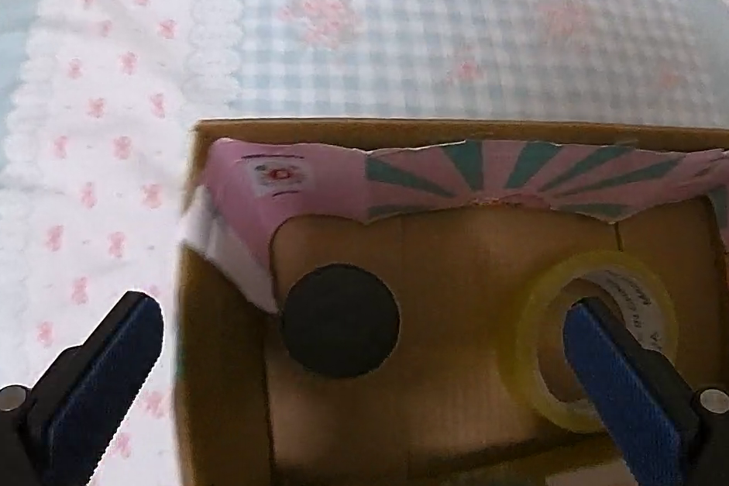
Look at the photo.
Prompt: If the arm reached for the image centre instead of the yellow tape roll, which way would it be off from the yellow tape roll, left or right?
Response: left

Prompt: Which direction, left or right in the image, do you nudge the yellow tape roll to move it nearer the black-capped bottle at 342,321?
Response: left

